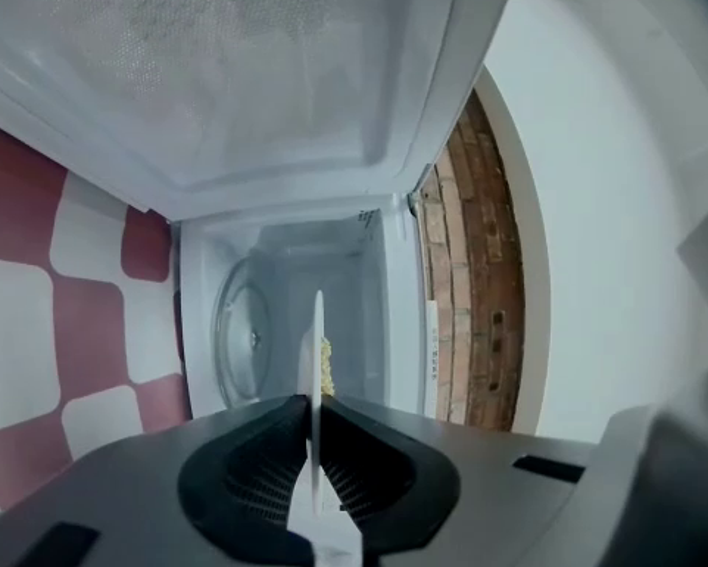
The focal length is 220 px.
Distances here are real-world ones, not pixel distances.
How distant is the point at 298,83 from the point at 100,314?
205mm

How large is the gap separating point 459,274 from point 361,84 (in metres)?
0.57

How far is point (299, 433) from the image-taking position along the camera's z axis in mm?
92

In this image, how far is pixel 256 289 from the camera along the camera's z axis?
32.5 centimetres

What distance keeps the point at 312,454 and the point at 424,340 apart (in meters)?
0.13

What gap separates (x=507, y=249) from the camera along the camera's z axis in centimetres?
58.9

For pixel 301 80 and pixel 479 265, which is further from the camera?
pixel 479 265

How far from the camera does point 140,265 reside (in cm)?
14.6

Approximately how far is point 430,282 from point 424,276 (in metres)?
0.40

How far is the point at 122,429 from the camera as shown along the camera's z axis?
9.7 centimetres

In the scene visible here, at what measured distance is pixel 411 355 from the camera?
0.630 ft

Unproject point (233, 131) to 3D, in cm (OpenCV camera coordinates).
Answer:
(-6.1, -8.3, 9.4)

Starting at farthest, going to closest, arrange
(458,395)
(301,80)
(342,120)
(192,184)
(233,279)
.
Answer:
(458,395) > (233,279) > (192,184) > (342,120) > (301,80)

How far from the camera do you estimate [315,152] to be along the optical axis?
12.2 cm

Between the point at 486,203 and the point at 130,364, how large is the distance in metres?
0.79

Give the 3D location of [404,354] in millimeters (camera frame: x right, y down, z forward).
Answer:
(45, 61, 192)

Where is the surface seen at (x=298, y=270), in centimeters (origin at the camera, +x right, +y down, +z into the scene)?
(-10.6, -2.6, 41.4)

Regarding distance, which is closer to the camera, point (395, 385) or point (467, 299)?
point (395, 385)

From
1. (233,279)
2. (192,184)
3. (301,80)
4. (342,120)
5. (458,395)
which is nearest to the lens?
(301,80)

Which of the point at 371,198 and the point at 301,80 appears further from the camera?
the point at 371,198

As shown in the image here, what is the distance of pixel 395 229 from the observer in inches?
7.70

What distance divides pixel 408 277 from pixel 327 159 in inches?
4.58

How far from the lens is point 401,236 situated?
0.20 m
